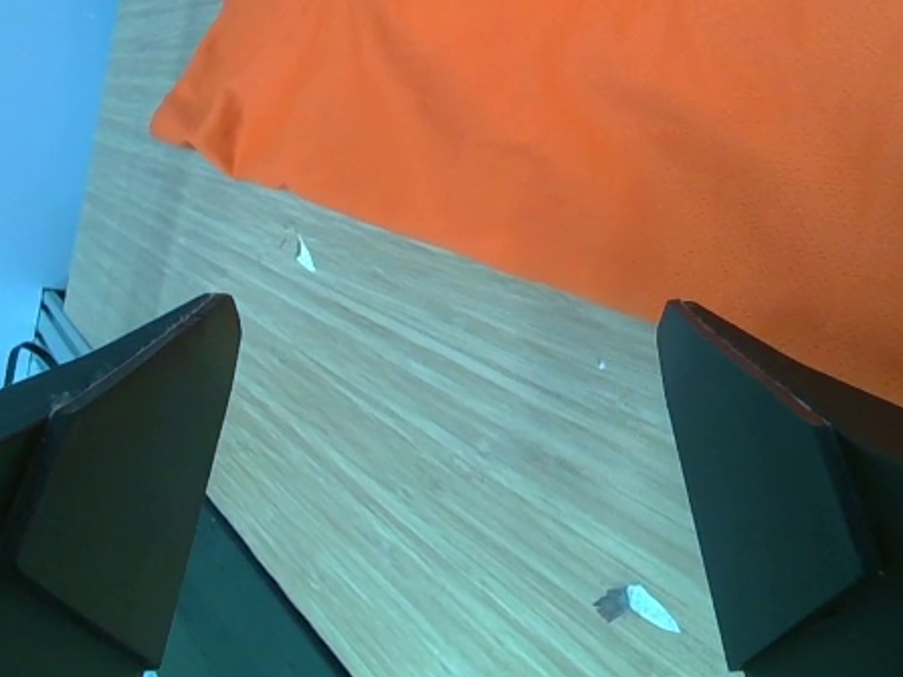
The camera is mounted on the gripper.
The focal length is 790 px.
[request] If the image were rotated 180 degrees, which side would the orange cloth near column 730, row 31 be on, right or left?
[reply] Left
[request] If the small white scrap near column 645, row 607 were reflected across the gripper in the camera view, which side of the gripper would it end up on, right or left?
[reply] Left
[request] Pushing the orange cloth near column 730, row 31 leftward: does that bring it nearer the image centre?
[reply] Yes
